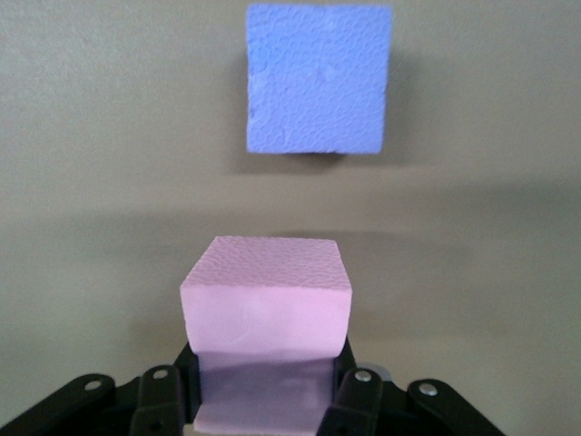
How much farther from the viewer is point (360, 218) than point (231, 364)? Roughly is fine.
approx. 10 centimetres

